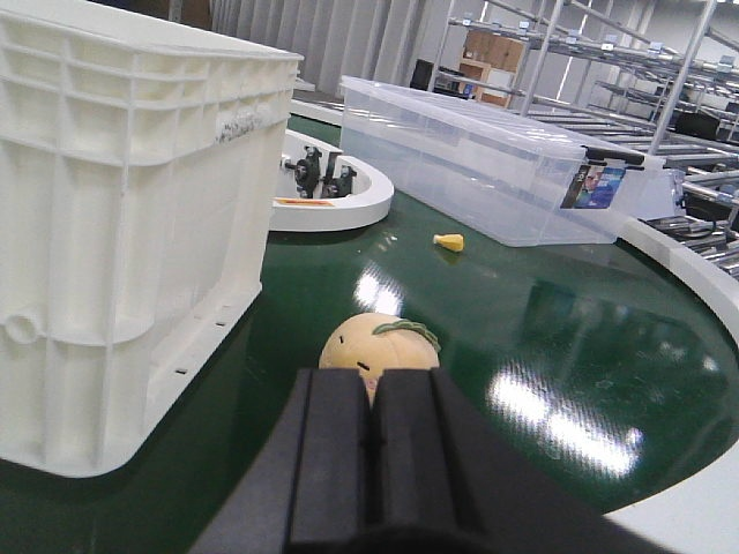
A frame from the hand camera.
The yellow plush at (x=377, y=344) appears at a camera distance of 36.4 cm.
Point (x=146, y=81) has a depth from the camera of 24.5 cm.
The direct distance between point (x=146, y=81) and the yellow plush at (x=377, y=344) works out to 20.3 cm.
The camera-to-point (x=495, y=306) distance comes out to 67.7 cm.
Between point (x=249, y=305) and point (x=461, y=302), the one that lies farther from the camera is point (x=461, y=302).
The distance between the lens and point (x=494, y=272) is 79.2 cm.
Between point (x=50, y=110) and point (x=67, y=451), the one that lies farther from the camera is point (x=67, y=451).
